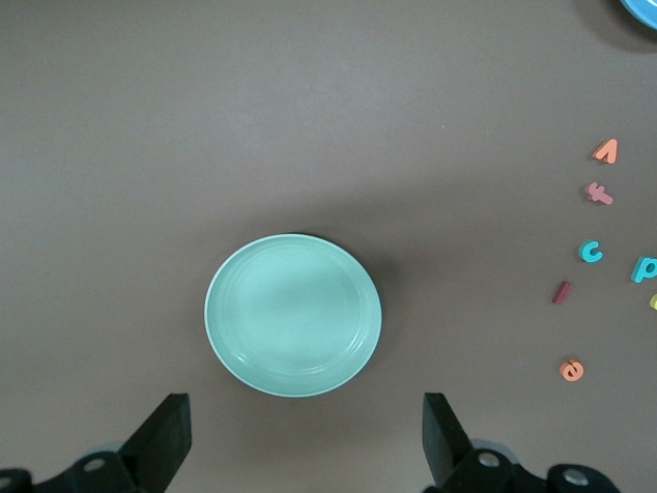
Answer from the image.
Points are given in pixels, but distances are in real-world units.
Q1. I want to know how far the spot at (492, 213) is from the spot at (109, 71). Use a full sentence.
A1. The segment joining the spot at (492, 213) and the spot at (109, 71) has a length of 43.2 cm.

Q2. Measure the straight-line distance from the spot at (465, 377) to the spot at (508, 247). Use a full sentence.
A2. The spot at (465, 377) and the spot at (508, 247) are 17.1 cm apart.

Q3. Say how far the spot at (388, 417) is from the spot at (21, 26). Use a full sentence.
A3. The spot at (21, 26) lies at a distance from the spot at (388, 417) of about 58.7 cm.

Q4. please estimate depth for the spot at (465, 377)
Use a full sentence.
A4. From where the picture was taken, the spot at (465, 377) is about 49.6 cm away.

